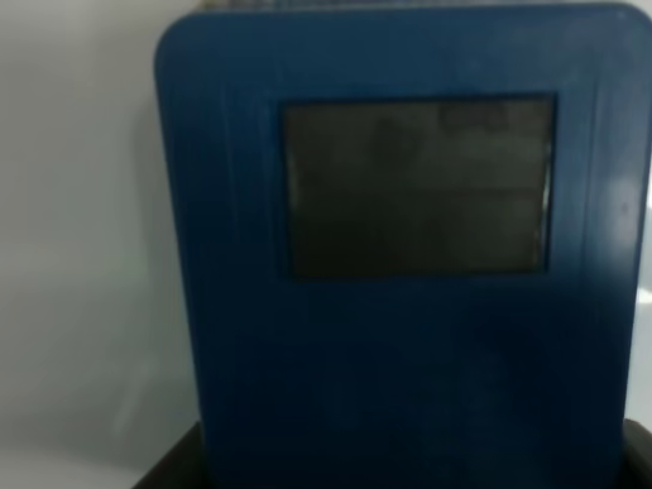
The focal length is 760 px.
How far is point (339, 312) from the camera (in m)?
0.087
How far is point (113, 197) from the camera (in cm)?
12.1
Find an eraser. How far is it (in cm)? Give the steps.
Pixel: (408, 315)
Endpoints: (186, 305), (634, 305)
Size in the image = 634 − 186 = 448 px
Actual size ≈ 5.1 cm
Depth = focal length × actual size / size in the image = 760 × 5.1 / 448 = 8.7 cm
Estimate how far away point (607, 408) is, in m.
0.092
